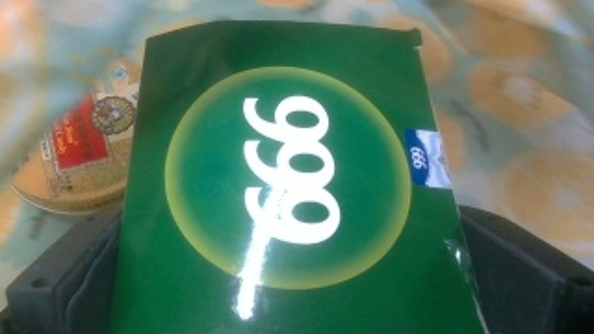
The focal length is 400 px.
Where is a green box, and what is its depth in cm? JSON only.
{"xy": [294, 262], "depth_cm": 7.1}
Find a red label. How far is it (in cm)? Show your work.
Pixel: (77, 140)
Edges: (52, 140), (94, 128)
Apparent size = sqrt((94 - 52)**2 + (140 - 128)**2) = 44 px
Real size ~ 1.8 cm
Depth = focal length * real size / apparent size = 400 * 1.8 / 44 = 16.4 cm
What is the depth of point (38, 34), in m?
0.194
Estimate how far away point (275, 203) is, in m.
0.075
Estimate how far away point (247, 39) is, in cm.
9.2
